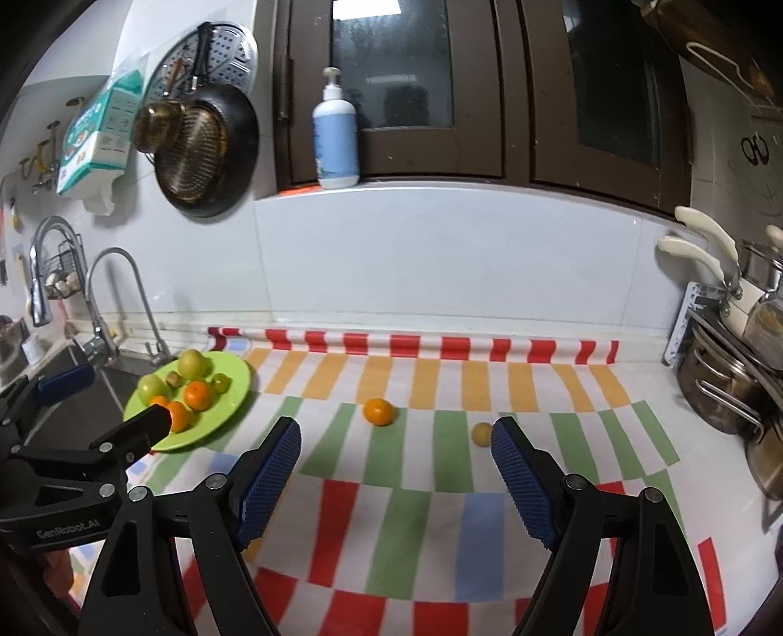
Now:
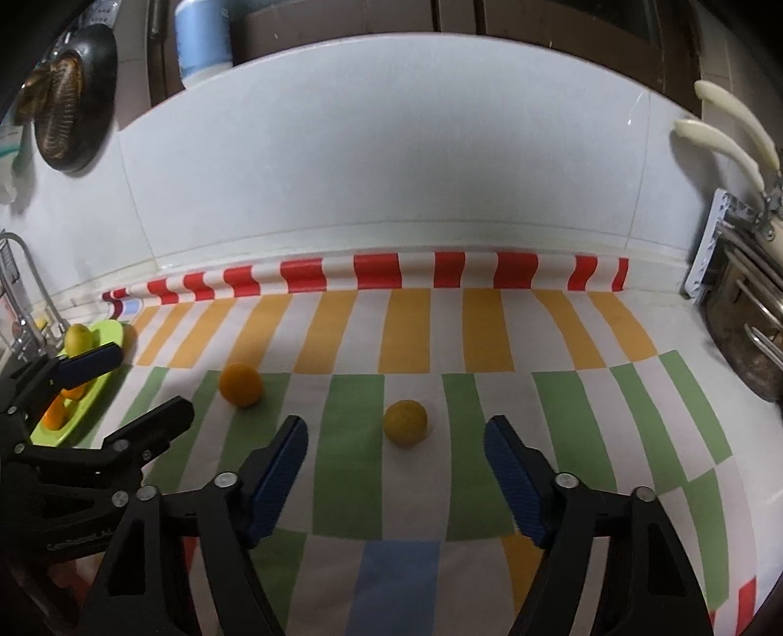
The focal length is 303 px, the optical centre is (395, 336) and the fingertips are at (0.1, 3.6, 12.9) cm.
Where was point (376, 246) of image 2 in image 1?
[456, 331]
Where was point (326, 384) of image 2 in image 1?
[432, 415]
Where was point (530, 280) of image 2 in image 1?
[550, 357]
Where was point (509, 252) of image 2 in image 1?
[538, 340]
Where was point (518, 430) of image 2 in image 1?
[528, 434]
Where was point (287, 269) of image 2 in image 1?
[394, 340]
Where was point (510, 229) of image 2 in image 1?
[540, 324]
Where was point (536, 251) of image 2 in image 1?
[555, 338]
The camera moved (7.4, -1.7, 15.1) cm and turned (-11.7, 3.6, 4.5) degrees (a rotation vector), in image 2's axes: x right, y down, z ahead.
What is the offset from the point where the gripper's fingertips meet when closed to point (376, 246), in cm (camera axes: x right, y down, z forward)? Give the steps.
Match in image 1: (456, 331)
Lens distortion: small
Without the rotation = (456, 331) rotated by (11.7, -3.6, -4.5) degrees = (435, 264)
Parallax in x = 435 - 376 = 59 px
Pixels from centre = 435 - 395 = 40 px
Depth = (focal length * move right - pixels from centre * move ahead) / parallax = (303 * 7.4 - 40 * 15.1) / 59 = (2242.2 - 604) / 59 = 1638.2 / 59 = 27.8 cm
Right of the camera ≈ -1.8 cm
Down from the camera ≈ -8.6 cm
From the fingertips = (right, down, depth) - fingertips = (-1.8, -8.6, 27.8) - (0.1, 3.6, 12.9) = (-1.9, -12.2, 14.9) cm
Is that point where the fingertips would close? no
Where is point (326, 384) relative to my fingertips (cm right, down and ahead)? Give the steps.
Match in image 1: (432, 415)
Lens distortion: small
Without the rotation = (432, 415) rotated by (11.7, -3.6, -4.5) degrees = (415, 349)
Parallax in x = 415 - 326 = 89 px
Pixels from centre = 415 - 395 = 20 px
Depth = (focal length * move right - pixels from centre * move ahead) / parallax = (303 * 7.4 - 20 * 15.1) / 89 = (2242.2 - 302) / 89 = 1940.2 / 89 = 21.8 cm
Right of the camera = (x - centre x) * depth / focal length = (326 - 395) * 21.8 / 303 = -5.0 cm
Down from the camera = (y - centre y) * depth / focal length = (384 - 336) * 21.8 / 303 = 3.5 cm
From the fingertips = (right, down, depth) - fingertips = (-5.0, 3.5, 21.8) - (0.1, 3.6, 12.9) = (-5.1, -0.1, 8.9) cm
Is that point where the fingertips would close? no
